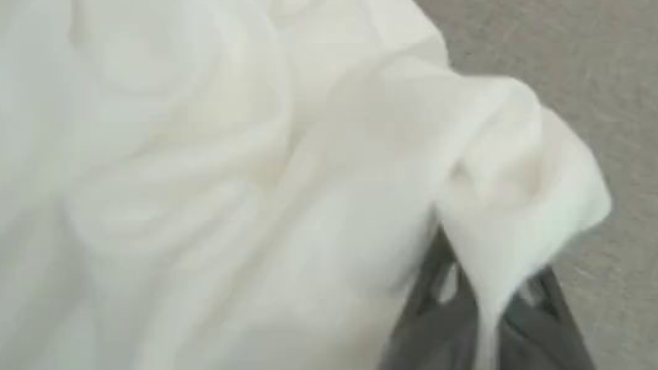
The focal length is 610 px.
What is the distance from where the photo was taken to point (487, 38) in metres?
0.202

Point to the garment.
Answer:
(47, 160)

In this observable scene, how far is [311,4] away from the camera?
15.1 cm

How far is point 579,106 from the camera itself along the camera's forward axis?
7.61 inches

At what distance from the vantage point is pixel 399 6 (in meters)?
0.156
